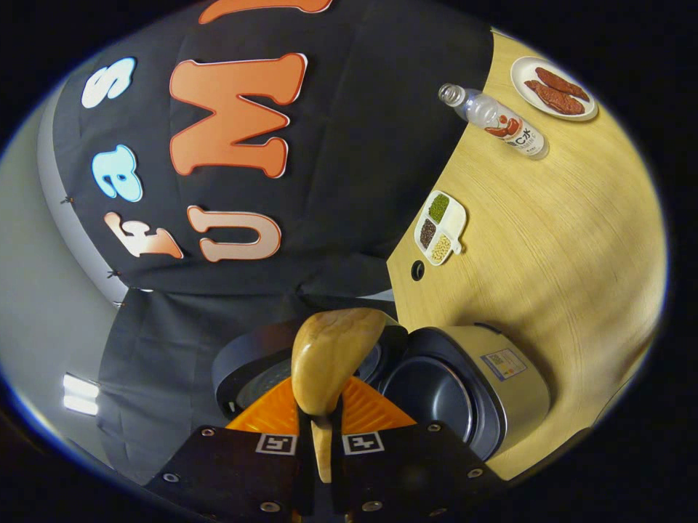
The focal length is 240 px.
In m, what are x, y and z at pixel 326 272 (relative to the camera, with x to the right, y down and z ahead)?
(-0.084, 0.046, 0.893)

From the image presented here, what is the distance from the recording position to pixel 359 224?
0.69 metres

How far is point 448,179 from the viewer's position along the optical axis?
1.670ft

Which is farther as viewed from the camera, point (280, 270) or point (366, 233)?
point (280, 270)

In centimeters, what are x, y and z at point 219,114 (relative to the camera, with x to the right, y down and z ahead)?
(-26.7, -37.6, 35.8)

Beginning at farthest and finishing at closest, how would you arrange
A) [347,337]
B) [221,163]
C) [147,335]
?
[147,335] > [221,163] > [347,337]

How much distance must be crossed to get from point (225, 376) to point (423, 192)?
645mm

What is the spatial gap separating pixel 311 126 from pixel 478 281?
0.50 meters

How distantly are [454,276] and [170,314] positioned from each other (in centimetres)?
110.8

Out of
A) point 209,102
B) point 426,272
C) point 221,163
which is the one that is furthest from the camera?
point 426,272

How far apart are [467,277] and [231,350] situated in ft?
1.43

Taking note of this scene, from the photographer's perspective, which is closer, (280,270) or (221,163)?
(221,163)

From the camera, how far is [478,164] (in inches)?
15.75

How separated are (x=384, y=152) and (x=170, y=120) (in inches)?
20.99

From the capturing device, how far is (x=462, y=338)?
0.23 m

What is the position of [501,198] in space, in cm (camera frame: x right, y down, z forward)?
(28.3, -12.9, 34.7)

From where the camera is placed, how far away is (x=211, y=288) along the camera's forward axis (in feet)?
2.81

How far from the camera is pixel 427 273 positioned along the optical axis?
1.915ft

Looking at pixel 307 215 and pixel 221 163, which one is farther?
pixel 307 215

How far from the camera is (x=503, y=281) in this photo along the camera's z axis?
336 mm

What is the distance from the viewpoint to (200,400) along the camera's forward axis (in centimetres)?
67.7

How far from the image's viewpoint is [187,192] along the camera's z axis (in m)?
0.51

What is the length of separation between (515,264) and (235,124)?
0.63m
